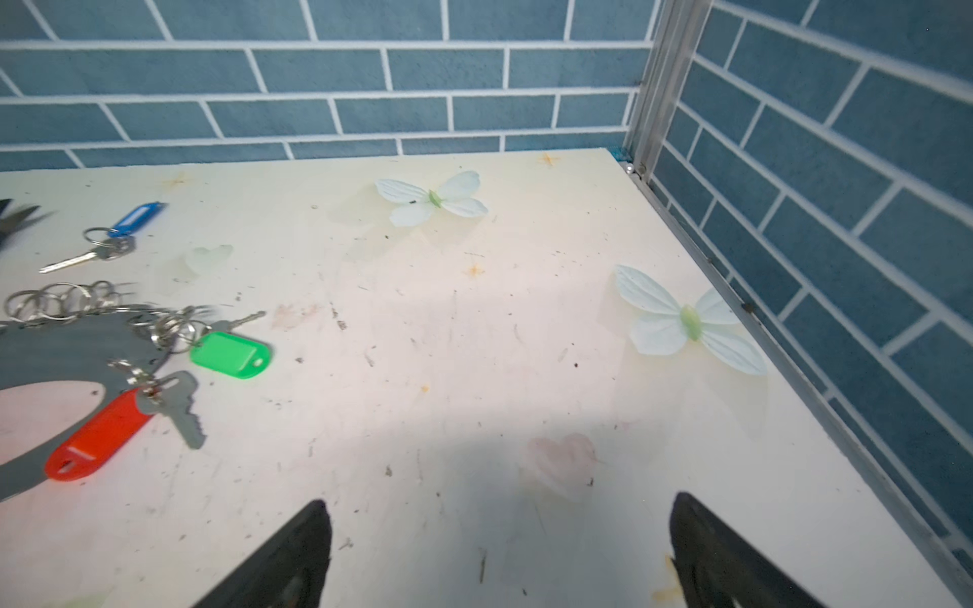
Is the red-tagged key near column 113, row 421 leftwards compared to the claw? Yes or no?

Yes

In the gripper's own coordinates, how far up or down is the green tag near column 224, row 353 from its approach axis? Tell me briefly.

Move the gripper 2.4 centimetres down.

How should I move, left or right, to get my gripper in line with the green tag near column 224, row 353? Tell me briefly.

Left, as far as I can tell.

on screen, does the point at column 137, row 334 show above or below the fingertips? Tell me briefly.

The point at column 137, row 334 appears above the fingertips in the frame.

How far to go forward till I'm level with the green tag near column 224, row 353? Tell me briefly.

Looks like 11.8 centimetres.

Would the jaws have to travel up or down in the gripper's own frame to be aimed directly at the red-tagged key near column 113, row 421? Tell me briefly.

Move the gripper down.

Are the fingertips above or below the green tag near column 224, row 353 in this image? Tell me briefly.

The fingertips appear below the green tag near column 224, row 353 in the image.

